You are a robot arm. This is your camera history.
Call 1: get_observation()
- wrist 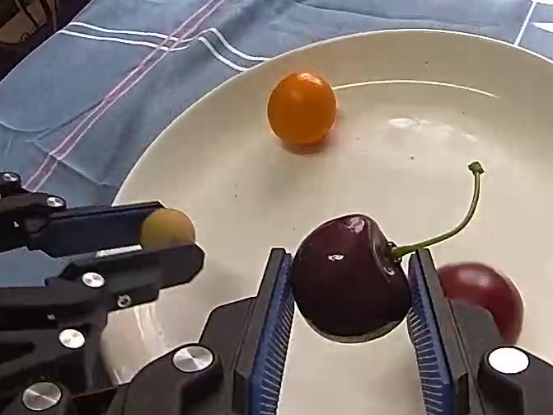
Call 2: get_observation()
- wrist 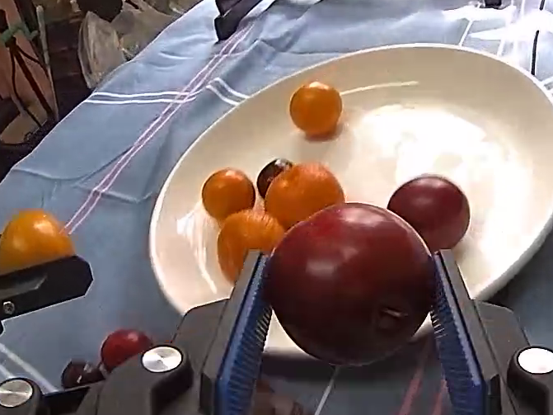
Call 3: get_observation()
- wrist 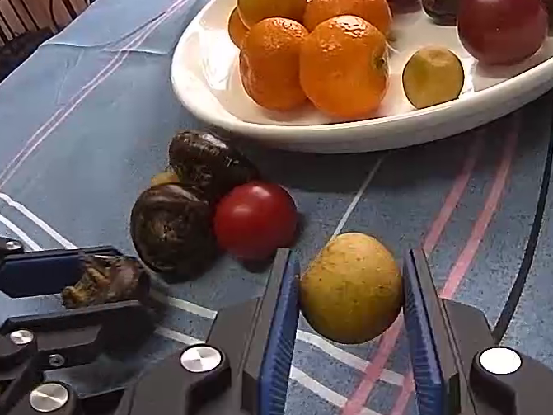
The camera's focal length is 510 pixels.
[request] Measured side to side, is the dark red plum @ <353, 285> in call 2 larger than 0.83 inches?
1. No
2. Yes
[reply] 2
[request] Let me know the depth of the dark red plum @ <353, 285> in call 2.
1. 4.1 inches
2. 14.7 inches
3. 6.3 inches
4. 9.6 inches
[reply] 1
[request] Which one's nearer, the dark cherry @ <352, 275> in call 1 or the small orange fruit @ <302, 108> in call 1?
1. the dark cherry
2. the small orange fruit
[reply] 1
